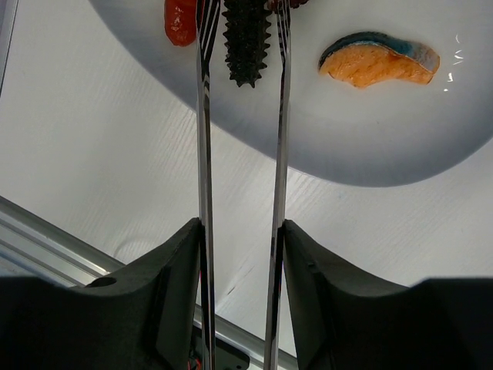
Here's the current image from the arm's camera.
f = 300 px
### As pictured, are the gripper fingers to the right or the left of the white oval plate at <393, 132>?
Left

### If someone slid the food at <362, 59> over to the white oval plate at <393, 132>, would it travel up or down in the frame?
Down

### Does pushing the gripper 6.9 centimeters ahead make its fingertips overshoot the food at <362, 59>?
No

